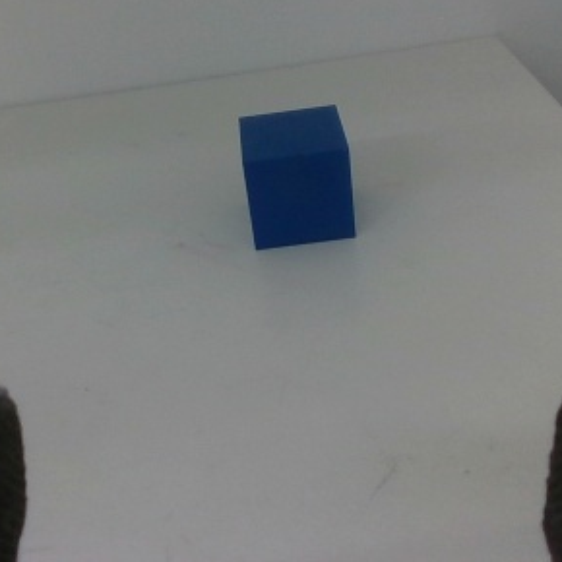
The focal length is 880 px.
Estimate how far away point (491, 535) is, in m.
0.280
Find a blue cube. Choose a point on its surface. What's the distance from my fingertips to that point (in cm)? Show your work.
Where the fingertips would meet: pixel (291, 444), depth ≈ 11.9 cm
Blue cube: pixel (297, 177), depth ≈ 41.4 cm
Forward = object depth - fingertip depth = 41.4 - 11.9 = 29.5 cm
Right of the fingertips ≈ 1.9 cm
Down from the fingertips ≈ -4.8 cm
Distance = sqrt(forward^2 + right^2 + down^2) = sqrt(29.5^2 + 1.9^2 + (-4.8)^2) = 29.9 cm
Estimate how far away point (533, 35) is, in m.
0.639
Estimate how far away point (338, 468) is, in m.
0.311
